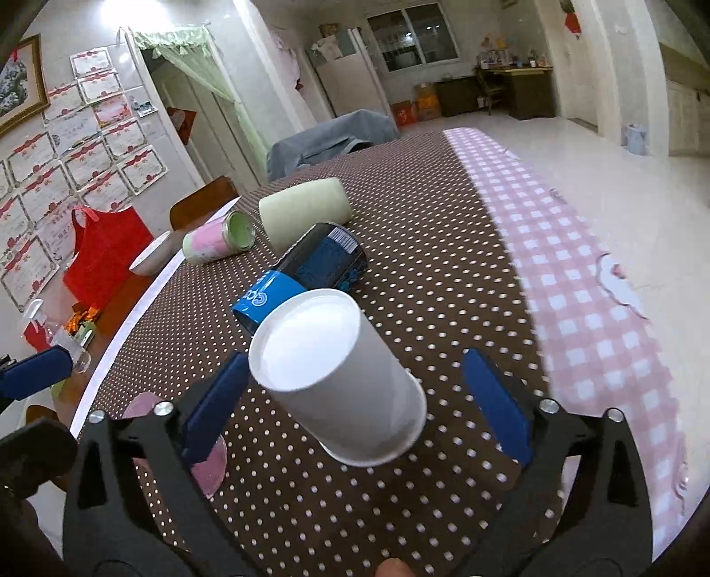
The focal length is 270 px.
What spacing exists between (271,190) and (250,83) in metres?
1.91

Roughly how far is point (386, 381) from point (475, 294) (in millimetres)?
118

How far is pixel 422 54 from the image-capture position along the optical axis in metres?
3.40

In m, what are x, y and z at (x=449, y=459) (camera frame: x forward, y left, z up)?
(0.115, -0.049, -0.098)

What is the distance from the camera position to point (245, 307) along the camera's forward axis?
179 mm

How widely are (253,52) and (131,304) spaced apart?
2252mm

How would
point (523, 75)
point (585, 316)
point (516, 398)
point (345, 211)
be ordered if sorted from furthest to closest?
point (523, 75) → point (345, 211) → point (585, 316) → point (516, 398)

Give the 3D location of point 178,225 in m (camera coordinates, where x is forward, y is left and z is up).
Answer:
(1.045, 0.806, 0.220)

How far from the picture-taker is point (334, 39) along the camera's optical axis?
2.54 metres

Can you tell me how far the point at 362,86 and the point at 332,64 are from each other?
0.52 m

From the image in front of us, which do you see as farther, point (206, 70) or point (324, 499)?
point (206, 70)

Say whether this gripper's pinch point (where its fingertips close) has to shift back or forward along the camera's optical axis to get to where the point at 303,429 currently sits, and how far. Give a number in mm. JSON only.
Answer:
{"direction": "forward", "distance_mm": 31}

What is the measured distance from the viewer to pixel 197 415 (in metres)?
0.07

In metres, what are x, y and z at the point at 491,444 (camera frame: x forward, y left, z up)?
(0.111, -0.071, -0.089)

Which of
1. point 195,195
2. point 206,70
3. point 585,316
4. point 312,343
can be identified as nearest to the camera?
point 312,343

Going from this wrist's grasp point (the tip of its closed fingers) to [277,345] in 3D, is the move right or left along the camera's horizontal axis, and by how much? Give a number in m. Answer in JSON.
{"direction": "left", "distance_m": 0.034}

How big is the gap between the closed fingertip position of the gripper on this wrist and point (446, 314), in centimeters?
9.0

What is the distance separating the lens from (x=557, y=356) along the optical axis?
0.428 feet

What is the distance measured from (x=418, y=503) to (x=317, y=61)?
399.0 centimetres

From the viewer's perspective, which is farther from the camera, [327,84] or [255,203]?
[327,84]

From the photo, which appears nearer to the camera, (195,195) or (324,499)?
(324,499)

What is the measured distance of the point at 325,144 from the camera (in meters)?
0.87

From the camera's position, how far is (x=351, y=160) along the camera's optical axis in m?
0.59

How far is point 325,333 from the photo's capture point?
0.339 ft

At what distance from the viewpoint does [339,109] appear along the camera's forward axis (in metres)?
3.25

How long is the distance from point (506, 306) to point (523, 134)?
310.2cm

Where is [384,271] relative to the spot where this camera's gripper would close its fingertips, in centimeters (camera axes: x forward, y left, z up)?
(12.5, -2.6, 3.9)
